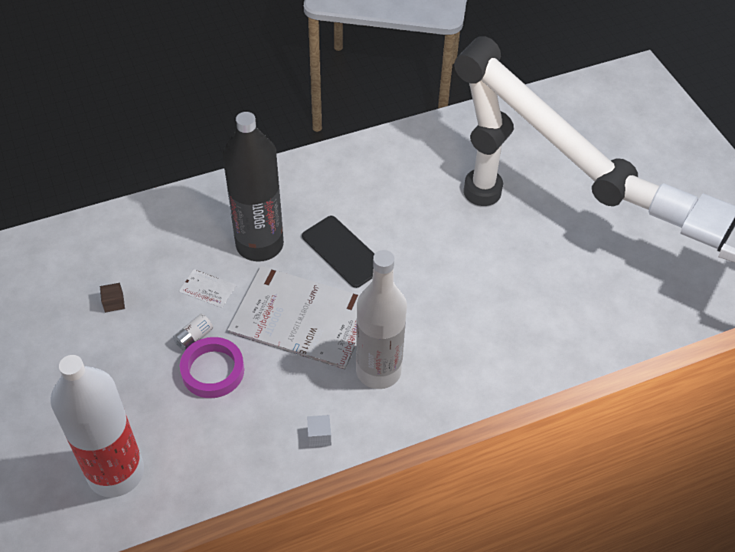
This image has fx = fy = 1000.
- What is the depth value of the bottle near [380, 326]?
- Its depth is about 1.50 m.
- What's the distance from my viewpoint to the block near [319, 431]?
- 1.56 m, roughly.
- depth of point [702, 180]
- It's about 1.93 m away.
